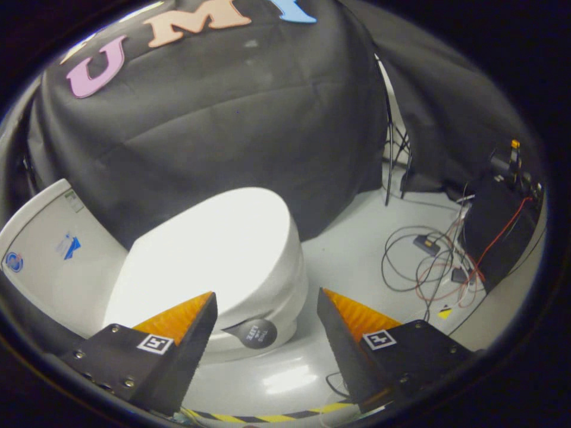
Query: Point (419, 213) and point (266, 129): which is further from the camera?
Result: Of point (419, 213) and point (266, 129), the one sitting further away is point (419, 213).
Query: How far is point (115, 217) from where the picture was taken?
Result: Relative to the camera, point (115, 217) sits at a depth of 0.580 m.
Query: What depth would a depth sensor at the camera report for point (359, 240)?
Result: The camera's distance to point (359, 240) comes out to 0.763 m.
